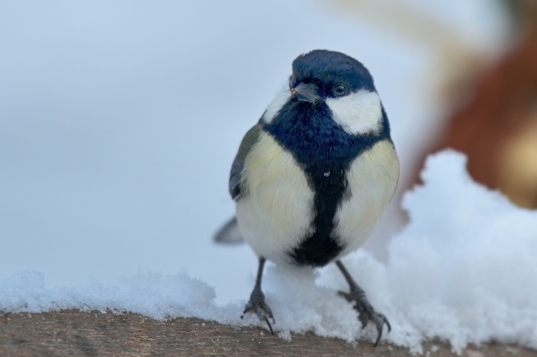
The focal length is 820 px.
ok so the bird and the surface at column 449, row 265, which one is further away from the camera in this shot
The surface at column 449, row 265.
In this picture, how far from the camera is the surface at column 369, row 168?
0.299m.
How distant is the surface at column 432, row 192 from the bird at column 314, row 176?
0.103m.
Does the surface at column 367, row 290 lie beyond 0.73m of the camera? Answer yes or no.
No.
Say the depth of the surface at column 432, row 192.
0.377m.
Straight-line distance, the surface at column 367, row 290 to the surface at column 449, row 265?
0.038m.
